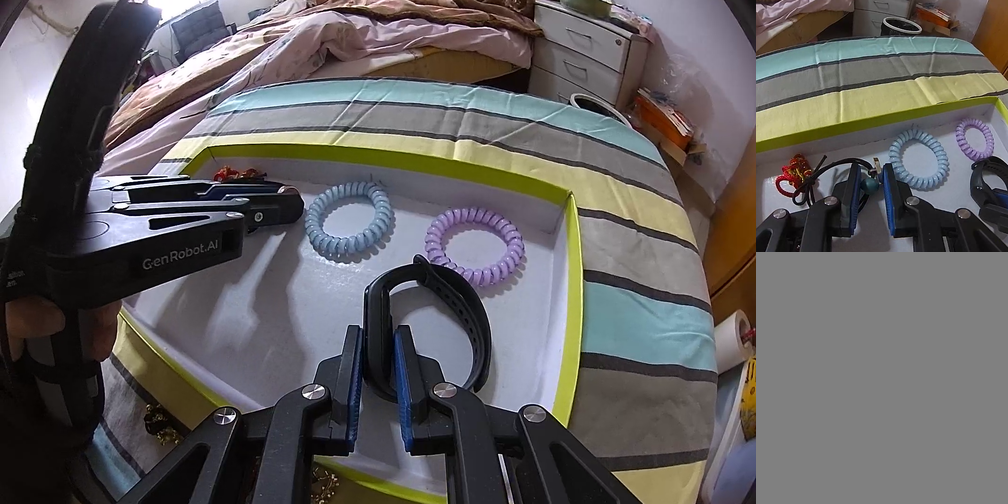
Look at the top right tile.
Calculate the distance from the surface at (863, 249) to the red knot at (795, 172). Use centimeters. 7.5
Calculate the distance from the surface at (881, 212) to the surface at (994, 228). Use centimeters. 11.3
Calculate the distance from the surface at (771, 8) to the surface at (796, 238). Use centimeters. 84.7
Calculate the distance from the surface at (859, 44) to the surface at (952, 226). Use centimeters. 24.9
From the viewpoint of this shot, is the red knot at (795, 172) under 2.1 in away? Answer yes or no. No
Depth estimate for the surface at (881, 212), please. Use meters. 0.114
